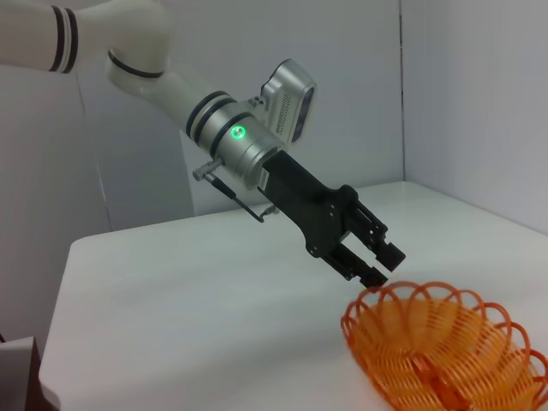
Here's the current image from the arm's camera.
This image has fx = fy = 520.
<question>Depth to point (125, 221), please.</question>
<answer>1.223 m</answer>
<question>Depth to point (360, 81), please.</question>
<answer>0.904 m</answer>
<question>Depth to point (415, 98), please.</question>
<answer>0.889 m</answer>
<question>Depth to point (342, 116), please.</question>
<answer>0.914 m</answer>
